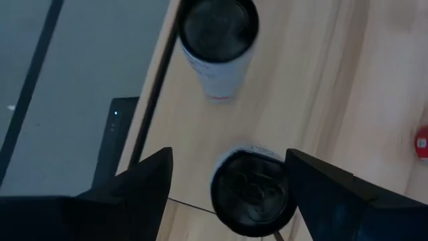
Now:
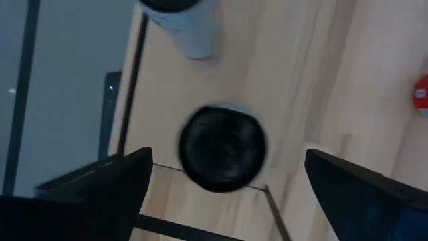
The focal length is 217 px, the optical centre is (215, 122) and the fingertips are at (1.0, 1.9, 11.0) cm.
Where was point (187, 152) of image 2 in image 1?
[218, 193]
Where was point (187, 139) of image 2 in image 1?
[220, 180]
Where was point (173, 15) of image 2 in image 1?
[216, 65]
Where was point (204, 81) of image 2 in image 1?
[220, 119]
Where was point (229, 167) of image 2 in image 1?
[259, 209]
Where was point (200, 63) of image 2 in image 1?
[217, 101]
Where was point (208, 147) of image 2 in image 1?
[241, 189]
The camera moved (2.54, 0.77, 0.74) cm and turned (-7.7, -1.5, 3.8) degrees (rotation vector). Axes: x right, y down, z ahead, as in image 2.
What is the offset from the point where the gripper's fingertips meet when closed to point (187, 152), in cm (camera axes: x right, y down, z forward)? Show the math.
Same point in image 1: (218, 193)
Lens distortion: small
With the camera's turn undone = (218, 193) rotated by (7.7, 1.5, -3.8) degrees = (227, 161)
Disparity in x = 227 − 187 = 40 px
Pixels from centre = 227 − 215 = 12 px
Depth = (focal length × move right − pixels from centre × move ahead) ÷ disparity = (217 × 2.54 − 12 × 0.74) ÷ 40 = (551.18 − 8.88) ÷ 40 = 542.3 ÷ 40 = 13.6 cm
Right of the camera = (x − centre x) × depth ÷ focal length = (187 − 215) × 13.6 ÷ 217 = -1.8 cm
Down from the camera = (y − centre y) × depth ÷ focal length = (152 − 122) × 13.6 ÷ 217 = 1.9 cm
From the fingertips = (right, down, depth) − fingertips = (-1.8, 1.9, 13.6) − (1.0, 1.9, 11.0) = (-2.8, 0.0, 2.6) cm
Would the fingertips close on that exact spot? no
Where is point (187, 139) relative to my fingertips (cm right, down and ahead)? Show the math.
Same point in image 1: (220, 180)
Lens distortion: small
With the camera's turn undone = (220, 180) rotated by (7.7, 1.5, -3.8) degrees = (228, 149)
Disparity in x = 228 − 187 = 41 px
Pixels from centre = 228 − 215 = 13 px
Depth = (focal length × move right − pixels from centre × move ahead) ÷ disparity = (217 × 2.54 − 13 × 0.74) ÷ 41 = (551.18 − 9.62) ÷ 41 = 541.56 ÷ 41 = 13.2 cm
Right of the camera = (x − centre x) × depth ÷ focal length = (187 − 215) × 13.2 ÷ 217 = -1.7 cm
Down from the camera = (y − centre y) × depth ÷ focal length = (139 − 122) × 13.2 ÷ 217 = 1.0 cm
From the fingertips = (right, down, depth) − fingertips = (-1.7, 1.0, 13.2) − (1.0, 1.9, 11.0) = (-2.7, -0.9, 2.2) cm
Would the fingertips close on that exact spot? no
